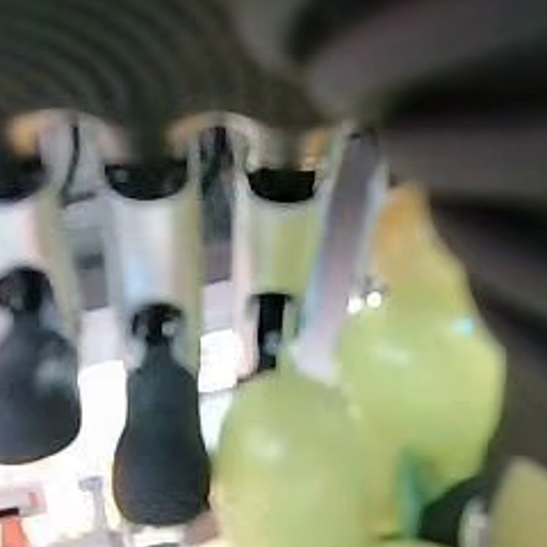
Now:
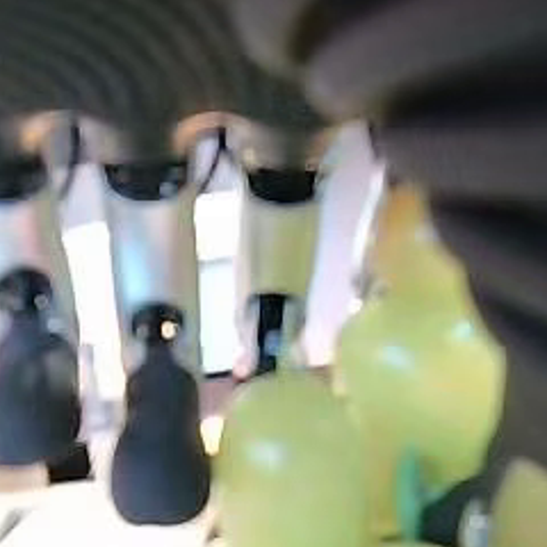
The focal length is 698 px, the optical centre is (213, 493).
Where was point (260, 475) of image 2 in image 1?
moved
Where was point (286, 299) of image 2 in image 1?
on the gripper
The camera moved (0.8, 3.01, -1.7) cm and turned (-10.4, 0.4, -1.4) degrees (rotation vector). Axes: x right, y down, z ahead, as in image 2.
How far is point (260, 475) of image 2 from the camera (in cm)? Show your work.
Same point in image 1: it moved, so can't triangulate
Depth by eye: about 10.5 cm
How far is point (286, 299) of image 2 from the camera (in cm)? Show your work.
Same point in image 1: it moves with the camera, so can't triangulate
Depth by eye: about 13.0 cm
